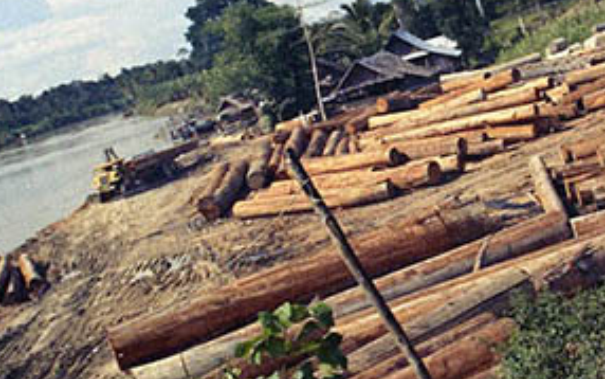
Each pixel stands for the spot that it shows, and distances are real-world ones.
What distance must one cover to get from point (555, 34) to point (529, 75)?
12.5m

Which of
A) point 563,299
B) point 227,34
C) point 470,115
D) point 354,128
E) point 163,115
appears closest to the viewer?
point 563,299

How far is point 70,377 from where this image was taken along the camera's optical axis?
36.6 ft

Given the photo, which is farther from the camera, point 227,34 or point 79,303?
point 227,34

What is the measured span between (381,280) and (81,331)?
6.42 m

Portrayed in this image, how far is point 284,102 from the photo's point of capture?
3419 centimetres

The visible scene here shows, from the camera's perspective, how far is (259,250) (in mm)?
14389

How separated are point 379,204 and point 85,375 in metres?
6.79

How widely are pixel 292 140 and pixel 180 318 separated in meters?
14.8

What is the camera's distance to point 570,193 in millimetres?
10660

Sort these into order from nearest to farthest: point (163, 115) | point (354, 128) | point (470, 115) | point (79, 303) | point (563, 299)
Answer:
point (563, 299) → point (79, 303) → point (470, 115) → point (354, 128) → point (163, 115)

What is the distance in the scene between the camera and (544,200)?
1051 centimetres

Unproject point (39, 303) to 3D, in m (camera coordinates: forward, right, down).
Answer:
(15.81, -5.24, 2.32)

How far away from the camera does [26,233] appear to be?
2814 centimetres

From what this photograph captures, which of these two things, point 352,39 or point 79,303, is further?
point 352,39

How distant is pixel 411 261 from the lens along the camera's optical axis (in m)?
9.40

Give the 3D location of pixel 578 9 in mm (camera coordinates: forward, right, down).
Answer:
(40735, 15116, -9845)

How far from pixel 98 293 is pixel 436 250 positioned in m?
8.08

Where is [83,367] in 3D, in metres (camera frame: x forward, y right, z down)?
(11.38, -3.17, 2.61)

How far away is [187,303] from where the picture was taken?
28.1 feet

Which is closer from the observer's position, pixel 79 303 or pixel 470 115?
pixel 79 303

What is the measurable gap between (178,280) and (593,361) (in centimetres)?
966

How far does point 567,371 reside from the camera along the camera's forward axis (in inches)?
235
